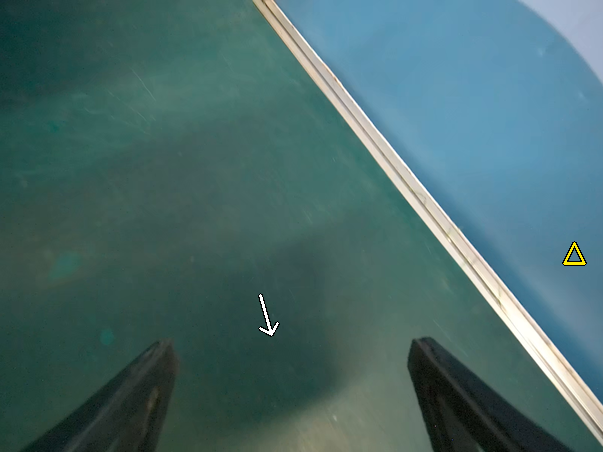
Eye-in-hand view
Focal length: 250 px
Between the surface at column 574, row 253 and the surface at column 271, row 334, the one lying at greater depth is the surface at column 574, row 253.
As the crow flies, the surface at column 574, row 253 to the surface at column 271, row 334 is 23.3 centimetres.
